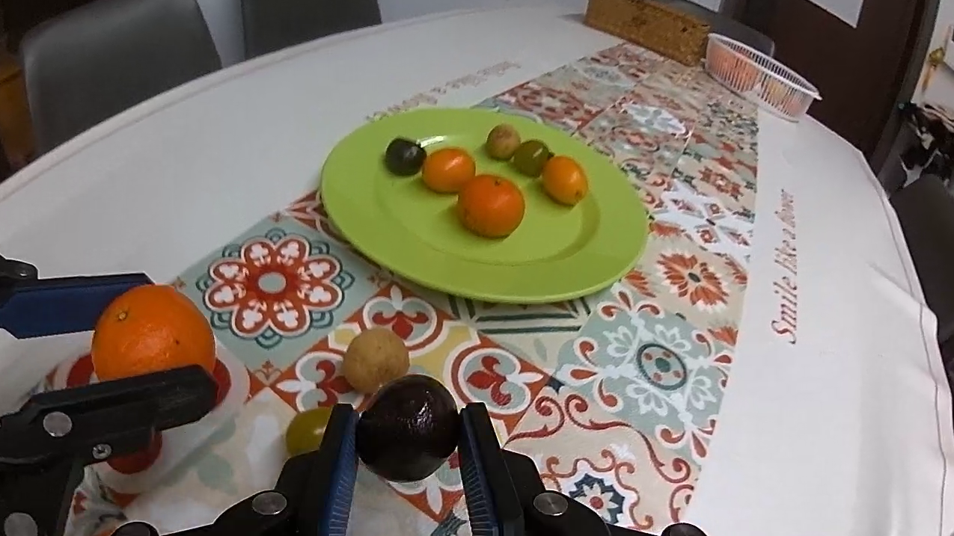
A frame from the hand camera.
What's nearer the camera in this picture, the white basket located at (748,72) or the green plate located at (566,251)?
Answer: green plate
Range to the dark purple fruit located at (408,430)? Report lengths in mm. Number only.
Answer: 109
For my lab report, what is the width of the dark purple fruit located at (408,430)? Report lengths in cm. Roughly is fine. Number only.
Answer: 3
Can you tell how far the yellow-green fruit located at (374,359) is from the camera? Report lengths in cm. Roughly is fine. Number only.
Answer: 19
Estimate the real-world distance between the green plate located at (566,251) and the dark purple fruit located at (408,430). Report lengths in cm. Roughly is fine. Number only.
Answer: 20
